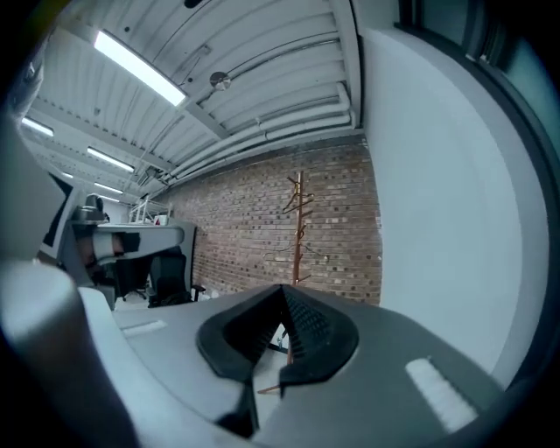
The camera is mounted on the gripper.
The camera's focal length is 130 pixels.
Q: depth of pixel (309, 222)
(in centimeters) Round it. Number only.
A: 132
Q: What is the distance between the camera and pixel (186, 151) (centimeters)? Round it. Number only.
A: 214
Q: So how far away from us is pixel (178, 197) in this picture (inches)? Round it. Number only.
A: 103
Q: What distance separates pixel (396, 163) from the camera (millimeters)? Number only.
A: 649
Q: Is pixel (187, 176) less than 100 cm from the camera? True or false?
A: false
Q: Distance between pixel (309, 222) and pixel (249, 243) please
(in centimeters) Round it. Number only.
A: 75
